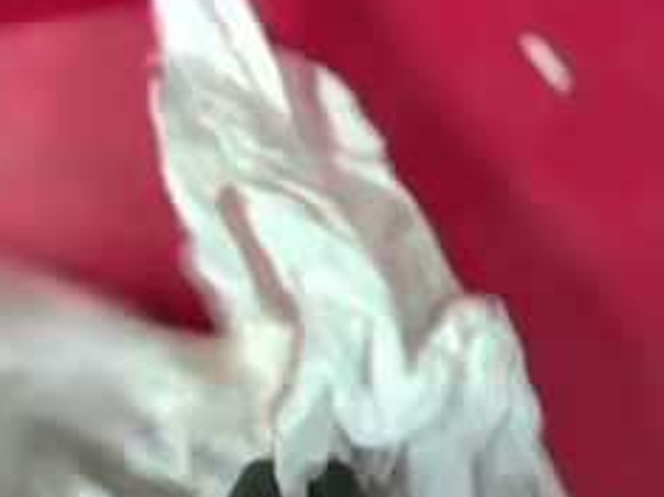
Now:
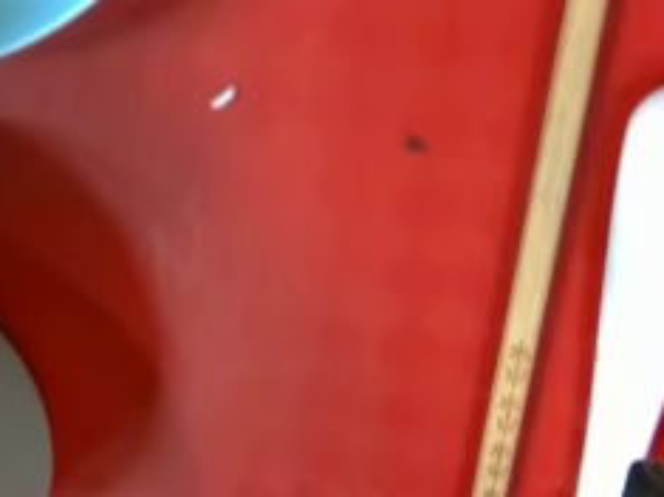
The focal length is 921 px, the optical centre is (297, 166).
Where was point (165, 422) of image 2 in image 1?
out of view
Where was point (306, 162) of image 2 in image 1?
out of view
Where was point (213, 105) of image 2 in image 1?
out of view
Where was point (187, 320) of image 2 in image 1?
out of view
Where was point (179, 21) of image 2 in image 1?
out of view
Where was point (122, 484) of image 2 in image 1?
out of view
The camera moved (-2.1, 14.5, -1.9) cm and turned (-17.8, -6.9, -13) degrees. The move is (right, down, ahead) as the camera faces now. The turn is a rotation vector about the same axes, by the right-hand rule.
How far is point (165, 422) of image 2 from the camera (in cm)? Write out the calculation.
In image 1: out of view, so can't triangulate
Depth by eye ≈ 23.3 cm
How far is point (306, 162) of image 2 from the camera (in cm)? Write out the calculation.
In image 1: out of view, so can't triangulate
Depth by eye ≈ 19.7 cm
